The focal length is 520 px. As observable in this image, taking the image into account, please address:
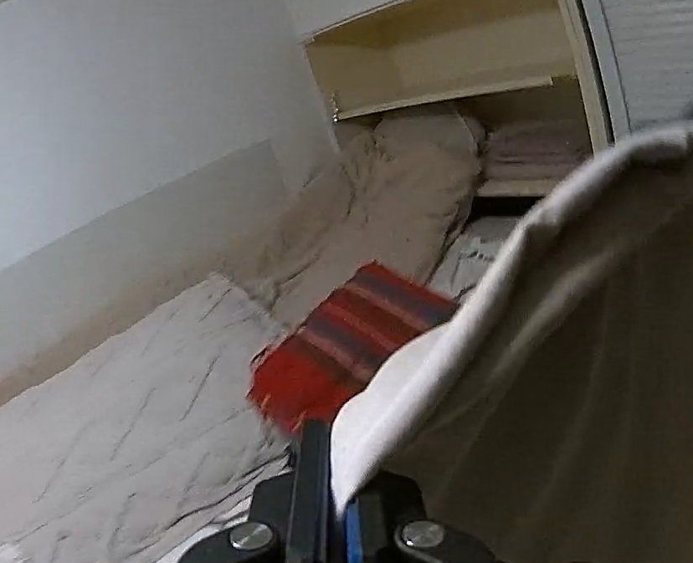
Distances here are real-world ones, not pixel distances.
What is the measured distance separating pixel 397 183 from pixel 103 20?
33.59 inches

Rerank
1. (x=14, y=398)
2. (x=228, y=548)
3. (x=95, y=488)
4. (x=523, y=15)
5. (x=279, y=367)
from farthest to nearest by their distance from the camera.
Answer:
(x=523, y=15)
(x=14, y=398)
(x=95, y=488)
(x=279, y=367)
(x=228, y=548)

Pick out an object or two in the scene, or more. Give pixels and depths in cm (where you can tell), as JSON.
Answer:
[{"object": "red striped blanket", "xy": [350, 344], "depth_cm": 60.7}, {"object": "beige cloth", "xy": [570, 397]}, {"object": "bed", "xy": [136, 423], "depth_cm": 75.7}]

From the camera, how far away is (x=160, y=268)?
1.19 m

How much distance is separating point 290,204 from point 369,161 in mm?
247

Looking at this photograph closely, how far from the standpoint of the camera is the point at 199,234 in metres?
1.26

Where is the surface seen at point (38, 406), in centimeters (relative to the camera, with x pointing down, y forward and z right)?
(21.4, 76.3, -53.6)

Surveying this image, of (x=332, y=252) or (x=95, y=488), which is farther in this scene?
(x=332, y=252)

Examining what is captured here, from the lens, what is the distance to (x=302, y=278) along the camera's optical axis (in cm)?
118.4

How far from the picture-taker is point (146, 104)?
3.742ft

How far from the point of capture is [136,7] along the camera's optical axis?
3.565 feet

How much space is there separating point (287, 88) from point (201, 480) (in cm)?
110.9

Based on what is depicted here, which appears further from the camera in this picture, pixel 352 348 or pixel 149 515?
pixel 149 515

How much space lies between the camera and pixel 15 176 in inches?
37.18

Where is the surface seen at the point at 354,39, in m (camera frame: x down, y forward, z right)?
(-0.772, 1.521, 0.029)

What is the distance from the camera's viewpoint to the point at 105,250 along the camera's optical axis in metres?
1.10

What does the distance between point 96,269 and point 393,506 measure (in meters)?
1.16

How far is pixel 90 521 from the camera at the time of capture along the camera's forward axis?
2.116 feet
